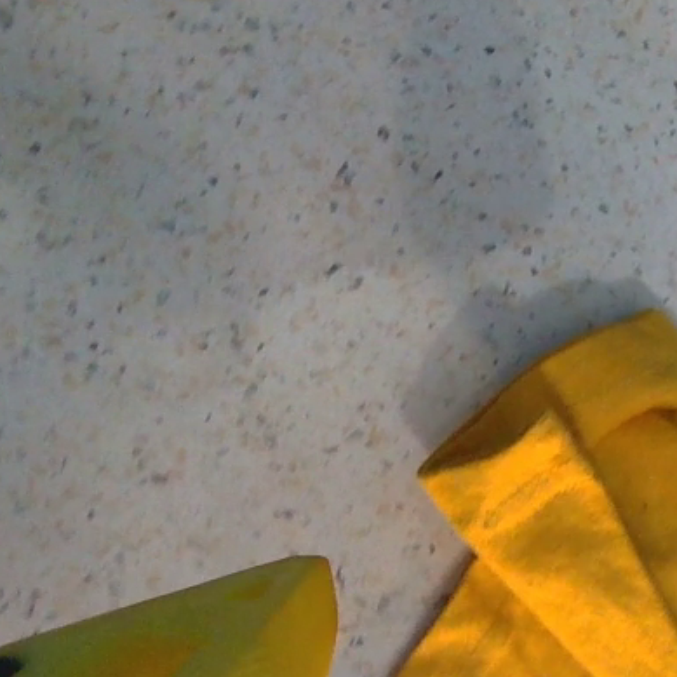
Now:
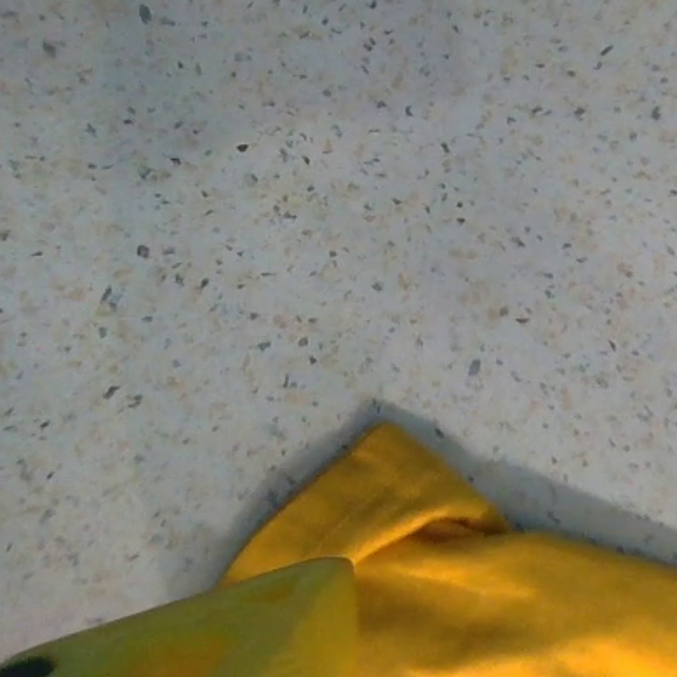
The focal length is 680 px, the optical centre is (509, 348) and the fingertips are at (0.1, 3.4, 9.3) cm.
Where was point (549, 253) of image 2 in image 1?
out of view
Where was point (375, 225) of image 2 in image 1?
[606, 147]
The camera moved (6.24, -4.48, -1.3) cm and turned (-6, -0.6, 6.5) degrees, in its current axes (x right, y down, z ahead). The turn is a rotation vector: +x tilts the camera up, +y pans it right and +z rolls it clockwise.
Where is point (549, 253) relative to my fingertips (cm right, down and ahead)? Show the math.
Same point in image 1: out of view, so can't triangulate
Estimated depth ≈ 21.6 cm
Right of the camera = (x - centre x) · depth / focal length = (549 - 509) · 21.6 / 680 = 1.3 cm
Down from the camera = (y - centre y) · depth / focal length = (253 - 348) · 21.6 / 680 = -3.0 cm
From the fingertips = (right, down, depth) - fingertips = (1.3, -3.0, 21.6) - (0.1, 3.4, 9.3) = (1.2, -6.4, 12.3) cm
Is that point where the fingertips would close? no
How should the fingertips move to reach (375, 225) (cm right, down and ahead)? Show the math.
Same point in image 1: (606, 147)
Lens distortion: small
Corrected for the turn = (606, 147) rotated by (6, 0.6, -6.5) degrees = (589, 56)
Shift in x = 589 - 375 = 214 px
Pixels from centre = 589 - 509 = 80 px
Depth = (focal length · move right - pixels from centre · move ahead) / shift = (680 · 6.24 - 80 · (-1.3)) / 214 = (4243.2 - (-104)) / 214 = 4347.2 / 214 = 20.3 cm
Right of the camera = (x - centre x) · depth / focal length = (375 - 509) · 20.3 / 680 = -4.0 cm
Down from the camera = (y - centre y) · depth / focal length = (225 - 348) · 20.3 / 680 = -3.7 cm
From the fingertips = (right, down, depth) - fingertips = (-4.0, -3.7, 20.3) - (0.1, 3.4, 9.3) = (-4.1, -7.1, 11.0) cm
Is that point where the fingertips would close? no
